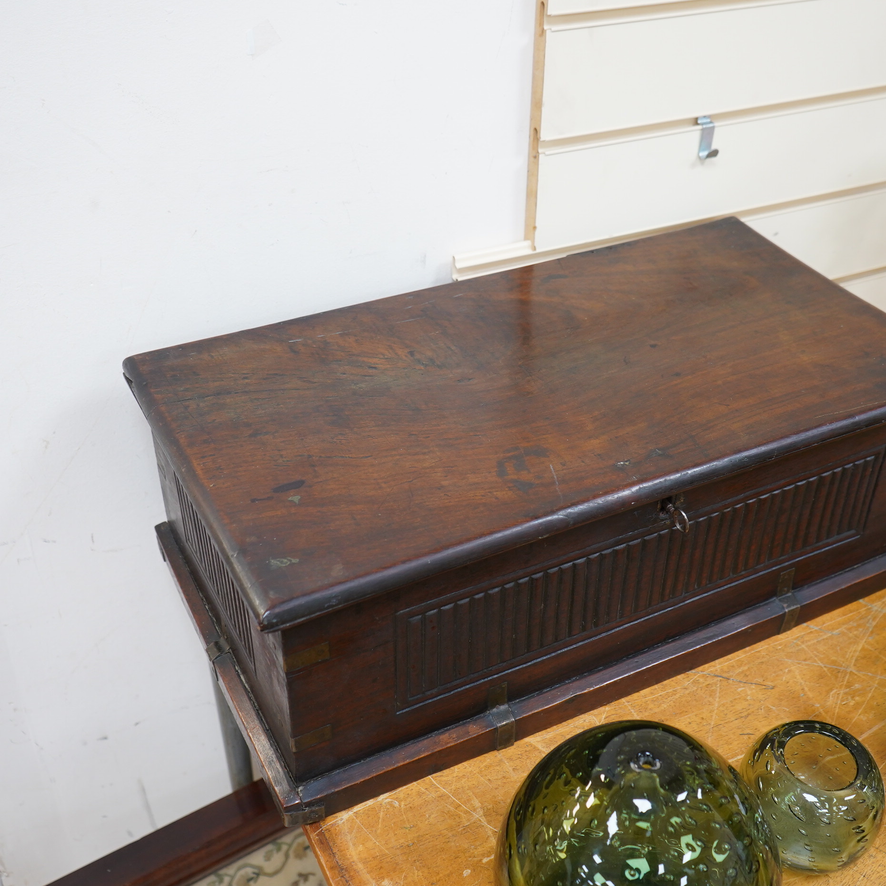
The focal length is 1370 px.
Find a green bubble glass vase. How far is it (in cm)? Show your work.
Position in the image: (816, 795)
Edges: (783, 724), (849, 863)
Size in pixels = sqrt((849 - 783)^2 + (863 - 724)^2) = 154 px
Actual size ≈ 9.0 cm
Distance from the camera = focal length * actual size / size in pixels = 1370 * 9.0 / 154 = 80.1 cm
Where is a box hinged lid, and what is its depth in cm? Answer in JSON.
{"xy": [518, 405], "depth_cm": 88.3}
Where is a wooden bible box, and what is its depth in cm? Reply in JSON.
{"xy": [532, 491], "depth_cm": 81.5}
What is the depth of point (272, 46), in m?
0.891
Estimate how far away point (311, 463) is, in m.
0.829
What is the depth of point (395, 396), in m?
0.885
